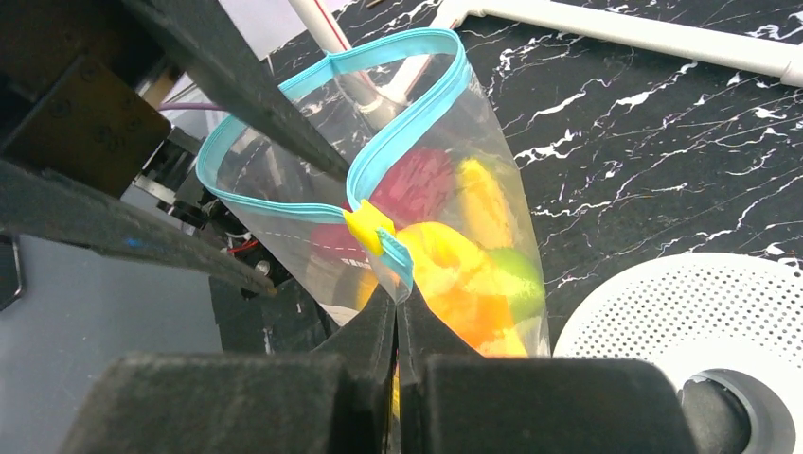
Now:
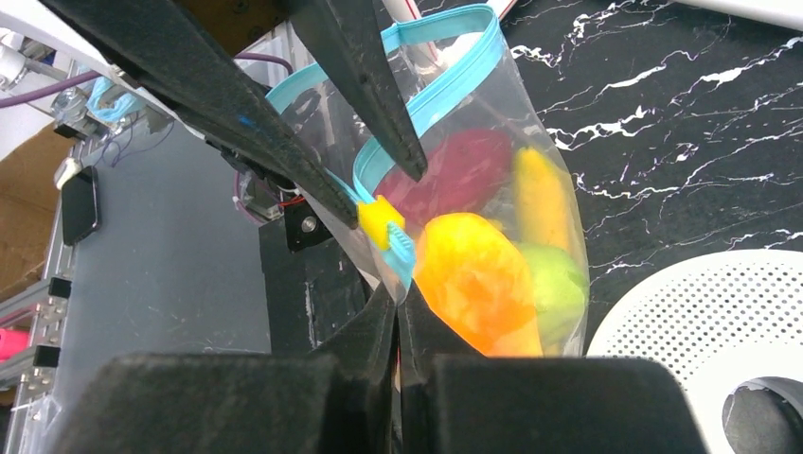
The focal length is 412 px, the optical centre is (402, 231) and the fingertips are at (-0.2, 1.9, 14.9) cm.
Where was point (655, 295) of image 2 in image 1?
[603, 305]
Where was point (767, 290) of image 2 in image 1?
[697, 290]
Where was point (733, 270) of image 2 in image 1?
[666, 275]
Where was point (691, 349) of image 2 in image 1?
[641, 353]
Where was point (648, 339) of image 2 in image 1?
[602, 348]
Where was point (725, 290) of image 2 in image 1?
[663, 294]
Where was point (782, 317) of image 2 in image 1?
[712, 313]
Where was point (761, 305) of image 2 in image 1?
[694, 304]
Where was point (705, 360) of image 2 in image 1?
[655, 361]
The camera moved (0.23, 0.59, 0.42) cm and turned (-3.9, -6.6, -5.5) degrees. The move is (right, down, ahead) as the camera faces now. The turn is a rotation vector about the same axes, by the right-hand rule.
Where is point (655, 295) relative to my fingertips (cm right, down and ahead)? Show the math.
Match in image 1: (603, 305)
Lens distortion: small
With the camera's turn undone = (603, 305) rotated by (3.9, 6.6, 5.5) degrees = (655, 302)
Disparity in y = 302 − 295 = 7 px, too small to triangulate
Estimated depth ≈ 25.7 cm
Right of the camera ≈ 16.0 cm
Down from the camera ≈ 4.1 cm
Offset = (right, down, depth) − fingertips = (16.0, 4.1, 25.7) − (-0.2, 1.9, 14.9) = (16.2, 2.2, 10.8) cm
Between the fingers? no
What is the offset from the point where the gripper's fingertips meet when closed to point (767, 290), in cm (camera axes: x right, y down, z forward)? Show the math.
Match in image 1: (697, 290)
Lens distortion: small
With the camera's turn undone = (697, 290) rotated by (3.9, 6.6, 5.5) degrees = (765, 299)
Disparity in y = 299 − 290 = 9 px, too small to triangulate
Estimated depth ≈ 23.5 cm
Right of the camera ≈ 21.2 cm
Down from the camera ≈ 3.5 cm
Offset = (right, down, depth) − fingertips = (21.2, 3.5, 23.5) − (-0.2, 1.9, 14.9) = (21.4, 1.6, 8.6) cm
Between the fingers? no
